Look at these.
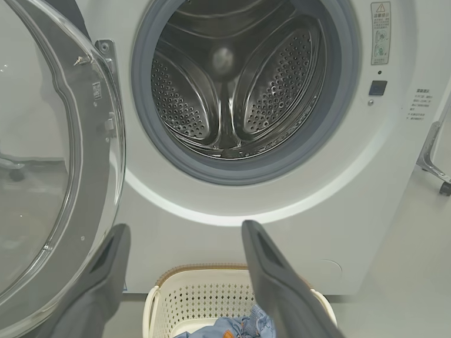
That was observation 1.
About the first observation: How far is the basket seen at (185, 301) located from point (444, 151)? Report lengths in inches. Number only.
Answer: 60.2
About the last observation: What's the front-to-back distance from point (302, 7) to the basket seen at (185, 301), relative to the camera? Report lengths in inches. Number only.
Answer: 5.3
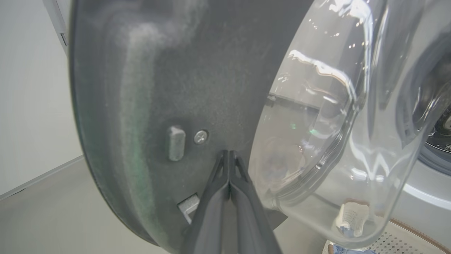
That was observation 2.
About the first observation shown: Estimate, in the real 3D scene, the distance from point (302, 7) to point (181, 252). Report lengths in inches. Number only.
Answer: 16.9
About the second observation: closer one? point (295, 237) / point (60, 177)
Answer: point (295, 237)
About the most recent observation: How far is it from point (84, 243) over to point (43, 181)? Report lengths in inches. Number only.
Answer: 14.9
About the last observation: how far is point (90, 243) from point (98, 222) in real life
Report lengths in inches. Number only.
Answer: 2.6
